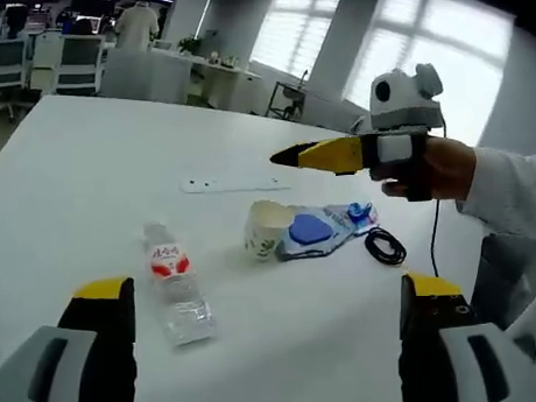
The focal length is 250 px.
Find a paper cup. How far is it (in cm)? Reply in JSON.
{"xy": [269, 218], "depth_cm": 36.1}
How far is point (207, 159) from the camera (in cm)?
63.3
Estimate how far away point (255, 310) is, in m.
0.296
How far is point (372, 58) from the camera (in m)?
2.565
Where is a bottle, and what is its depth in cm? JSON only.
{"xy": [187, 315], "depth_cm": 21.7}
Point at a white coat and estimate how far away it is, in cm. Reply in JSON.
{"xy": [138, 22], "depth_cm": 193.7}
